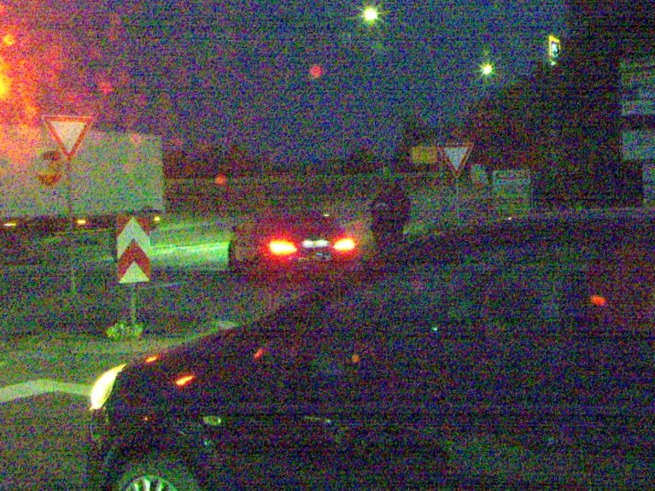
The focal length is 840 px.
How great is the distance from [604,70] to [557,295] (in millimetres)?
24075

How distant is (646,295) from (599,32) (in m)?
25.5

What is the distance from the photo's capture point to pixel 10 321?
11.6m

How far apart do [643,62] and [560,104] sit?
280 cm

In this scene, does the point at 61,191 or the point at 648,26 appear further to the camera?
the point at 61,191

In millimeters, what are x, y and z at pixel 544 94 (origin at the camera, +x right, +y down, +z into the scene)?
(6909, -4608, 25930)

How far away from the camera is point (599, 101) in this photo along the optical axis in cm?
2604

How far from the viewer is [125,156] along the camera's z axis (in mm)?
30912

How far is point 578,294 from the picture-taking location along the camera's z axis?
2.38m

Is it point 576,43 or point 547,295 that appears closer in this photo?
point 547,295

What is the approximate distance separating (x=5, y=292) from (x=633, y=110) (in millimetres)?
18201

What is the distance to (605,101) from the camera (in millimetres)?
25338

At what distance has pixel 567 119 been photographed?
1073 inches

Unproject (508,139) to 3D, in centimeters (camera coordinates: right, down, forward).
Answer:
(1218, -678, 5495)

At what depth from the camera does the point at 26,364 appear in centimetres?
860

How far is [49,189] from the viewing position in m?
28.0

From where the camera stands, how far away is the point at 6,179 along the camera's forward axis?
2660 centimetres

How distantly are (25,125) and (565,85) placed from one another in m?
17.0

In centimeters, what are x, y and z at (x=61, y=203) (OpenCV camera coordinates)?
(-870, -137, 2834)

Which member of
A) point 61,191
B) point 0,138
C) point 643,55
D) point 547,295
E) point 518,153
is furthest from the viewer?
point 518,153

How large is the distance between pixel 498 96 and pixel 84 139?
4383 centimetres

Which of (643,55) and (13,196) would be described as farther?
(13,196)

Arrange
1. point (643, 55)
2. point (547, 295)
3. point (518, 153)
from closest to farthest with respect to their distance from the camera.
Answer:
point (547, 295) < point (643, 55) < point (518, 153)
